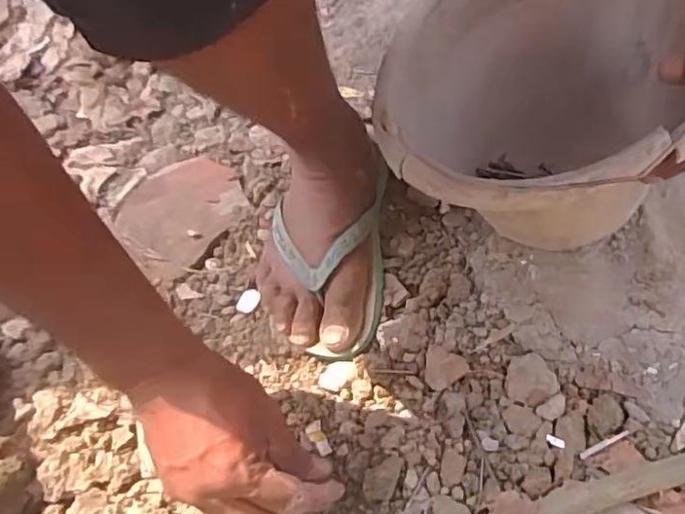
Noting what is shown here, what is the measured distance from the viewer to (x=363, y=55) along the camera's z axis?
761mm

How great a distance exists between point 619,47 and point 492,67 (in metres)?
0.124

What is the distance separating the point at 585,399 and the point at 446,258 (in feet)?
0.622

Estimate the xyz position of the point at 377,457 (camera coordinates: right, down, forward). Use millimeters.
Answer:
(29, 160, 470)

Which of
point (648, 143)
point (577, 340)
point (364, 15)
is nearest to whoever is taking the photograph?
point (648, 143)

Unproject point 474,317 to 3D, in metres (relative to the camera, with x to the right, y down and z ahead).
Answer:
(0.121, 0.055, 0.527)

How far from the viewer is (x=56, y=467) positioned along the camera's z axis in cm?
54.4

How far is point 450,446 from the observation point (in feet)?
1.532

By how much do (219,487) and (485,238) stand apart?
1.079 ft

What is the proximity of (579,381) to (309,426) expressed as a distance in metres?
0.231

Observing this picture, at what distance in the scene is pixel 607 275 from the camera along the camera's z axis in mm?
507

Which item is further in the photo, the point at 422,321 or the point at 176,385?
the point at 422,321

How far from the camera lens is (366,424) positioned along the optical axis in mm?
498

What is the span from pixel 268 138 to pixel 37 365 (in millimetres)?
324

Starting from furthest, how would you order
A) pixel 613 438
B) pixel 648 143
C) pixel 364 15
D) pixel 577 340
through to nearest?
1. pixel 364 15
2. pixel 577 340
3. pixel 613 438
4. pixel 648 143

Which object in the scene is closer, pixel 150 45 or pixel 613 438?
pixel 150 45

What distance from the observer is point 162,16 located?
1.135 feet

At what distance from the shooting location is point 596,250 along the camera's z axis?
52.1 centimetres

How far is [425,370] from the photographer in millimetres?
515

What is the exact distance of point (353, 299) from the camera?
549 mm

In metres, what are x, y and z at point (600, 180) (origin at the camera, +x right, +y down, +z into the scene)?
(0.169, -0.050, 0.369)

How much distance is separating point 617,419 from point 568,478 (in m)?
0.065

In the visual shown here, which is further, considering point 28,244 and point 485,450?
point 485,450
